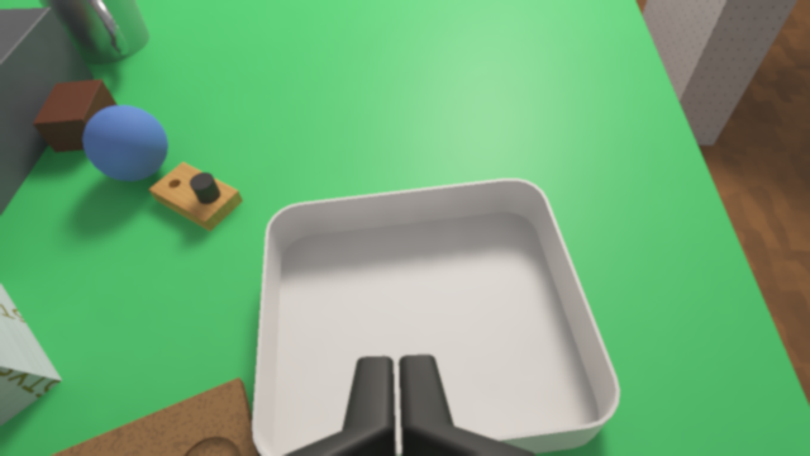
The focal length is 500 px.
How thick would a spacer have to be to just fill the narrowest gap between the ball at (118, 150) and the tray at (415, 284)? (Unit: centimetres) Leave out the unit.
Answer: 12.3
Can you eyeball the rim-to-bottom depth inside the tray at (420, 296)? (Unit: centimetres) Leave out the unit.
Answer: 3.3
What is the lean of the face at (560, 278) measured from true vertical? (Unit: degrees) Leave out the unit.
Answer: 1
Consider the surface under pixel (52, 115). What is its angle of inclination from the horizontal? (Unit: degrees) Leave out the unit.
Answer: 2
